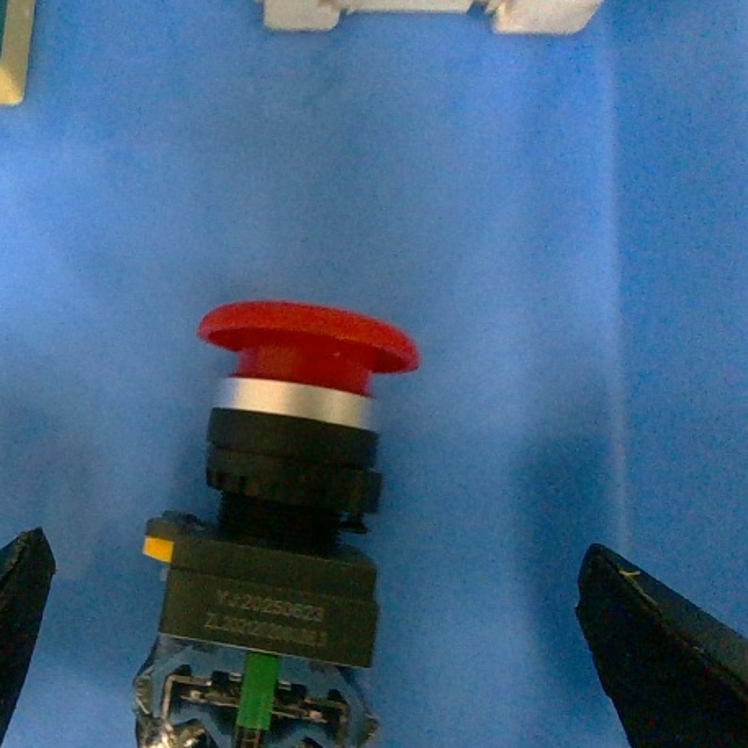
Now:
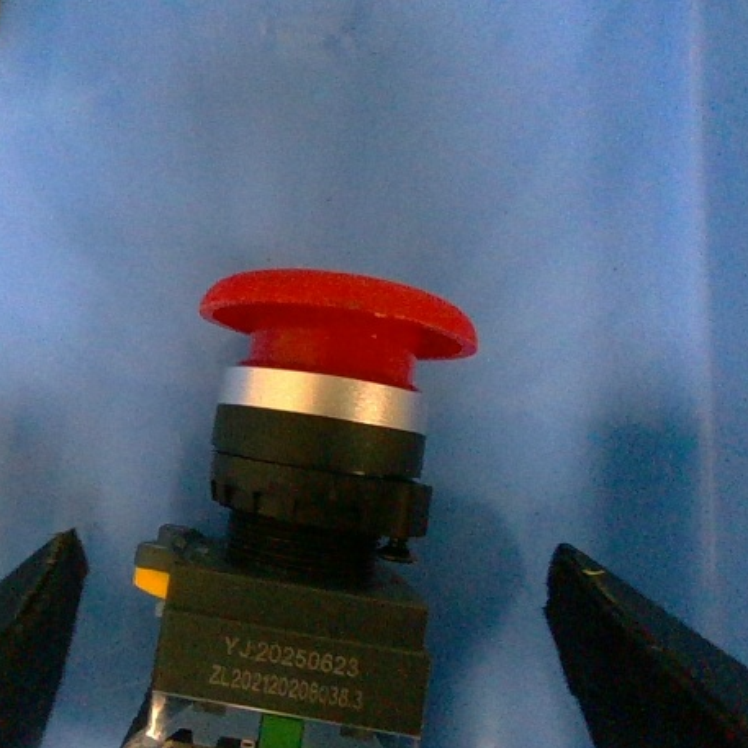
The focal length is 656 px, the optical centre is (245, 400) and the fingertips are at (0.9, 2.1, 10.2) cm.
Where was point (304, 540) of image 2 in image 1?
[280, 515]
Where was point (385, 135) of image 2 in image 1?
[356, 184]
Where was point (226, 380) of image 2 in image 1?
[219, 388]
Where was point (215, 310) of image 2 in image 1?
[209, 333]
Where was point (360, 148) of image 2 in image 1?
[335, 194]
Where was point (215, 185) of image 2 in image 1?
[209, 226]
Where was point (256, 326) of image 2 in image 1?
[242, 346]
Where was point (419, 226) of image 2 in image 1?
[382, 262]
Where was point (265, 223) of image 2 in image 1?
[250, 258]
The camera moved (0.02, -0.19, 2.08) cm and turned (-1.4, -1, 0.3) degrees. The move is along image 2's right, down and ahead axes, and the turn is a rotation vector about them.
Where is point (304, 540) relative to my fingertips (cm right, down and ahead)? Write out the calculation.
In image 1: (280, 515)
Lens distortion: small
Corrected for the turn = (280, 515) rotated by (1.4, 1, -0.3) degrees = (292, 498)
Disparity in y = 498 - 540 = -42 px
Pixels from centre = 498 - 400 = 98 px
Depth = (focal length * move down - pixels from centre * move ahead) / disparity = (656 * (-0.19) - 98 * 2.08) / (-42) = (-124.64 - 203.84) / (-42) = -328.48 / (-42) = 7.8 cm
Right of the camera = (x - centre x) * depth / focal length = (304 - 245) * 7.8 / 656 = 0.7 cm
Down from the camera = (y - centre y) * depth / focal length = (540 - 400) * 7.8 / 656 = 1.7 cm
Offset = (right, down, depth) - fingertips = (0.7, 1.7, 7.8) - (0.9, 2.1, 10.2) = (-0.2, -0.4, -2.4) cm
Between the fingers? maybe
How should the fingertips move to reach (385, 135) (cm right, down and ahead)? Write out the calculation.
In image 1: (356, 184)
Lens distortion: small
Corrected for the turn = (356, 184) rotated by (1.4, 1, -0.3) degrees = (368, 165)
Disparity in y = 165 - 135 = 30 px
Pixels from centre = 165 - 400 = -235 px
Depth = (focal length * move down - pixels from centre * move ahead) / disparity = (656 * (-0.19) - (-235) * 2.08) / 30 = (-124.64 - (-488.8)) / 30 = 364.16 / 30 = 12.1 cm
Right of the camera = (x - centre x) * depth / focal length = (385 - 245) * 12.1 / 656 = 2.6 cm
Down from the camera = (y - centre y) * depth / focal length = (135 - 400) * 12.1 / 656 = -4.9 cm
Offset = (right, down, depth) - fingertips = (2.6, -4.9, 12.1) - (0.9, 2.1, 10.2) = (1.7, -7.0, 1.9) cm
Between the fingers? no
